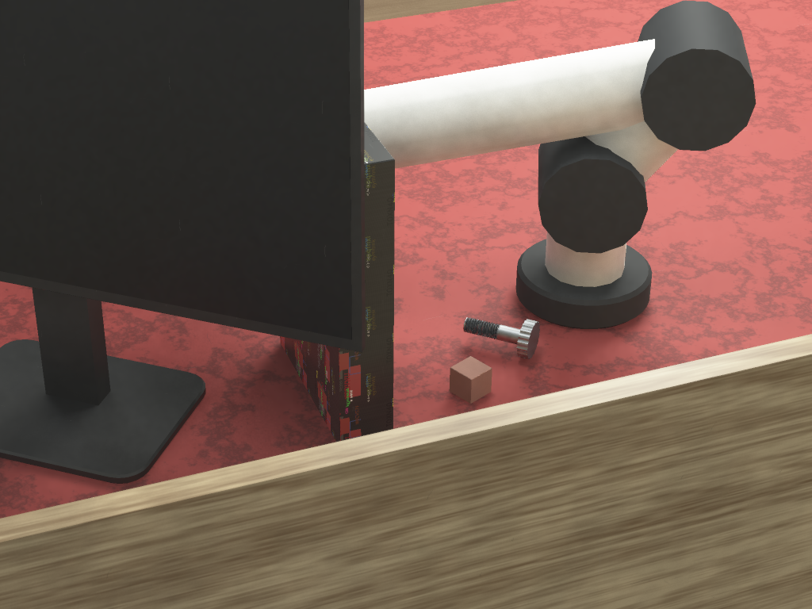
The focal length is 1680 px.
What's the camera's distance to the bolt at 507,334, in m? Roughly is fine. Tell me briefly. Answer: Maybe 1.7 metres.
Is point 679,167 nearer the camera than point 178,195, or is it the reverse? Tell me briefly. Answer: Closer: point 178,195
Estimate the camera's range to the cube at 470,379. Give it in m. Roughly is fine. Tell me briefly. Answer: Somewhere near 1.6 metres.
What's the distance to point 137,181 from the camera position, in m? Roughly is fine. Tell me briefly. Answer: Approximately 1.4 metres.
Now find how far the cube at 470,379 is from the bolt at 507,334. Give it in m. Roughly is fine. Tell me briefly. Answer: 0.1 metres or so.
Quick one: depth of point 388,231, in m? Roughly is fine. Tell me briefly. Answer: Looks like 1.4 metres.
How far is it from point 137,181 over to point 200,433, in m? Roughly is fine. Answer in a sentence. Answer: I'd say 0.3 metres.
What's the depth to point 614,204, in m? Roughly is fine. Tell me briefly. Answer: 1.6 metres.
